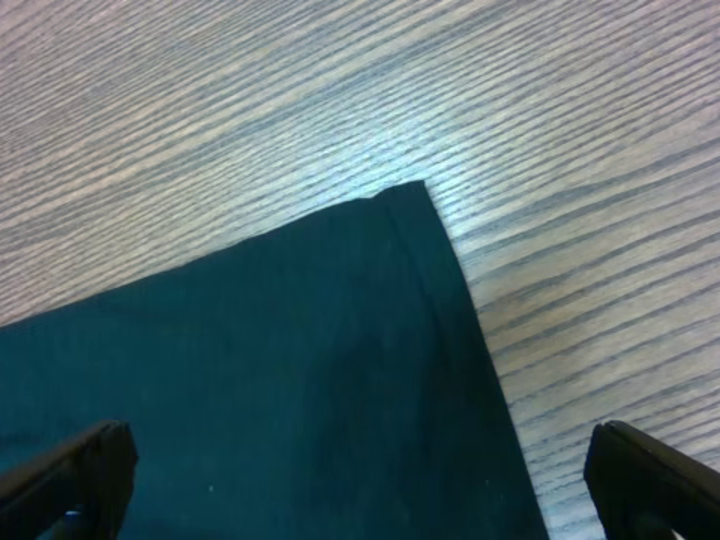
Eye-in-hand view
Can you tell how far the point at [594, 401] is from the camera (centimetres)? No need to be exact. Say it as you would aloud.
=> twenty centimetres
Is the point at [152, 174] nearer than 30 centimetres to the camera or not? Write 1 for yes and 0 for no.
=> 1
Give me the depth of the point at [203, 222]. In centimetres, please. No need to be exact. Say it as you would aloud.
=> twenty-three centimetres
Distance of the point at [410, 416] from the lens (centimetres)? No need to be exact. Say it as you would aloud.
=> twenty-one centimetres
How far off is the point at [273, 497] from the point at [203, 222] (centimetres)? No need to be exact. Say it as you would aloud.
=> thirteen centimetres
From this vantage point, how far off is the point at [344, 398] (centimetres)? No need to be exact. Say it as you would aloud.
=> twenty-two centimetres
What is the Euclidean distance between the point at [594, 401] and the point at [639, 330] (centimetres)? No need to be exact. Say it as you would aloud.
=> three centimetres
